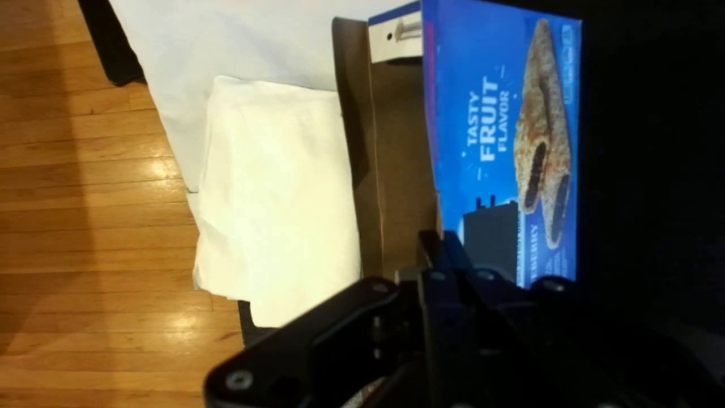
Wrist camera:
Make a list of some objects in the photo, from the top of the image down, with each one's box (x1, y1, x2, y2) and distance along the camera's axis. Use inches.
white cloth: [110, 0, 409, 192], 11.7 in
white cloth: [194, 76, 360, 326], 11.9 in

